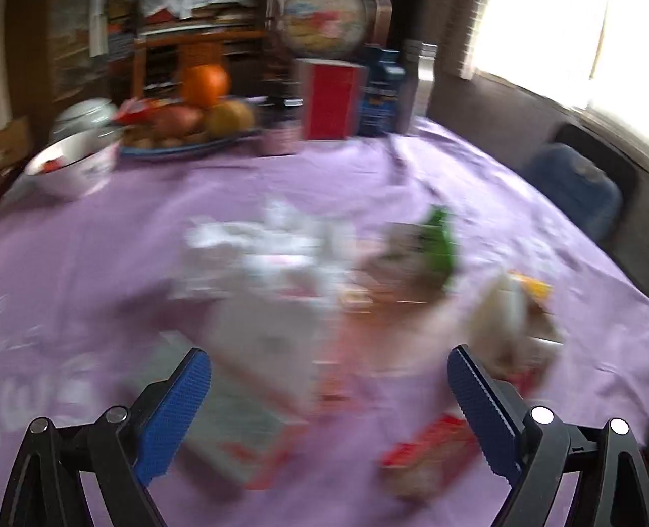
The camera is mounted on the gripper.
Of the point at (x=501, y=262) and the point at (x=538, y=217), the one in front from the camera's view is the point at (x=501, y=262).
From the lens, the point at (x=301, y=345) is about 6.2 inches away.
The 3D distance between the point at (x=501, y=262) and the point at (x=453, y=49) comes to 48.6 inches.
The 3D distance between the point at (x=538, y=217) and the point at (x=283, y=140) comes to 16.6 inches.
